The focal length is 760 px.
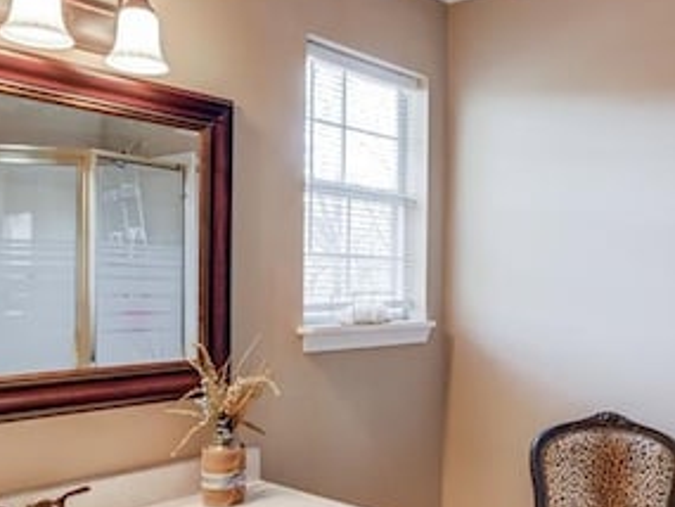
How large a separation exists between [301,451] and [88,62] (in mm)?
1245

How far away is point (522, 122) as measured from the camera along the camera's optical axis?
2.72 meters

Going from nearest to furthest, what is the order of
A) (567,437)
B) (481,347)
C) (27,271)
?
(27,271), (567,437), (481,347)

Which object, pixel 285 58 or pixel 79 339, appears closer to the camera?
pixel 79 339

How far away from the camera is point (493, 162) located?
280 cm

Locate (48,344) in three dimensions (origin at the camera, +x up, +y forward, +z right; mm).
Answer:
(-221, 1904, -664)

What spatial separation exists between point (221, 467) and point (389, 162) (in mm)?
1363

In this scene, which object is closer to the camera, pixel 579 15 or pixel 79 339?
pixel 79 339

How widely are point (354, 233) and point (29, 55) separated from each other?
1.18 m

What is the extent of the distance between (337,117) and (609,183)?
0.95 metres

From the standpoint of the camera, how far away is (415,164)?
292cm

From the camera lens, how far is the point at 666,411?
89.5 inches

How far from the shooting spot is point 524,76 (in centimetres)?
272

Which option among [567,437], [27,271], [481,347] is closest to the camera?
[27,271]

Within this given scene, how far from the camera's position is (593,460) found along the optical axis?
87.7 inches

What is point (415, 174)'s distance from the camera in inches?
115

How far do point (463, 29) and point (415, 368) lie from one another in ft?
4.25

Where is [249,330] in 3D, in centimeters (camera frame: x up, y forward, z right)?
(-23, 231, -25)

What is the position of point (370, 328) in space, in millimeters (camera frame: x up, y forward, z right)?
(-257, 2596, 120)

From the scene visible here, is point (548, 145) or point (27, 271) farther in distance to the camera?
point (548, 145)

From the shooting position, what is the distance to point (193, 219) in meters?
2.18

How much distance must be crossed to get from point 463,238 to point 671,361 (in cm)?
93

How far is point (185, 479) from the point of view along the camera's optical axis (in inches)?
82.3
